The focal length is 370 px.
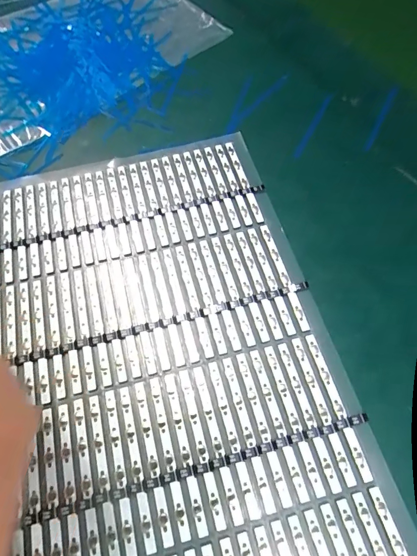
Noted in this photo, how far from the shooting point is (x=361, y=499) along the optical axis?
0.140m

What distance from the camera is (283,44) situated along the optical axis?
26.2cm

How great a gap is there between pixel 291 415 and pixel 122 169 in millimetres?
159

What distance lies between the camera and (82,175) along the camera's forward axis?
0.213 metres

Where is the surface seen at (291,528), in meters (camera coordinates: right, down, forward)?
(0.030, 0.092, 0.136)

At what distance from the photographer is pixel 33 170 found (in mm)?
217

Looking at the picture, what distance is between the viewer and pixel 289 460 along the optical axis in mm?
147

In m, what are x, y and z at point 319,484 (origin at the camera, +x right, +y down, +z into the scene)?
(0.043, 0.079, 0.143)

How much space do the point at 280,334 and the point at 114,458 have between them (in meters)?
0.087

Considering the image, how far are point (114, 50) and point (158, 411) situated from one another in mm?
252

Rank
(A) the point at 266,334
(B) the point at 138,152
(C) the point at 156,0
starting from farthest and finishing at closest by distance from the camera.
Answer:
(C) the point at 156,0 > (B) the point at 138,152 > (A) the point at 266,334

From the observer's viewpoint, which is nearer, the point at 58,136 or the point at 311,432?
the point at 311,432

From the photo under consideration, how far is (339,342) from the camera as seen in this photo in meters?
0.168

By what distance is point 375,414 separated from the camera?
0.504ft

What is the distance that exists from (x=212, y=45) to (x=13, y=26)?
5.96 inches

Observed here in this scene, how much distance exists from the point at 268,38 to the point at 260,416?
25.6cm

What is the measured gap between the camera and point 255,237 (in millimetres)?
194

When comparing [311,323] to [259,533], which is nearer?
[259,533]

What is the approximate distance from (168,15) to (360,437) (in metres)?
0.316

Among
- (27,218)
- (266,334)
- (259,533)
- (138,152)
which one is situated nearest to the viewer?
(259,533)

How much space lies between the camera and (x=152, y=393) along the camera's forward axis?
6.22 inches

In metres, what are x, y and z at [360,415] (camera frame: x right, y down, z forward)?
(0.062, 0.057, 0.152)

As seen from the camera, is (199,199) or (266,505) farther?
(199,199)
